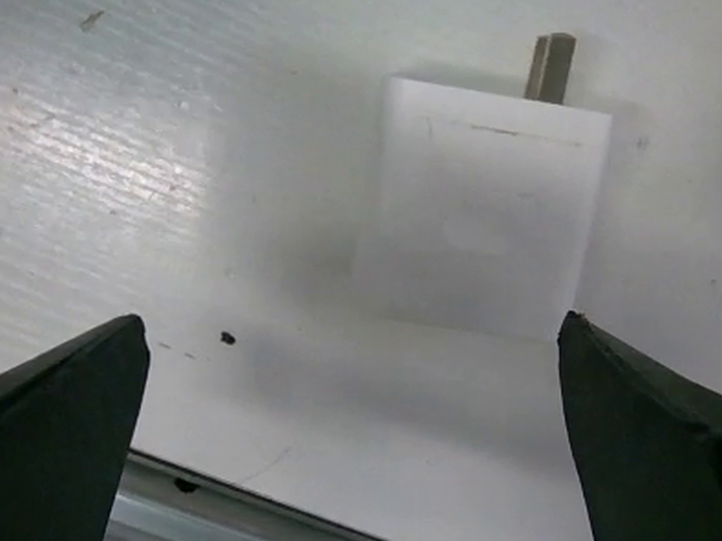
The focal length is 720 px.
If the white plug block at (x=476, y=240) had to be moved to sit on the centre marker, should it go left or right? Left.
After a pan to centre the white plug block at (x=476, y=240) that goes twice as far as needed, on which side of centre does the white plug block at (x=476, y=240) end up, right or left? Left.
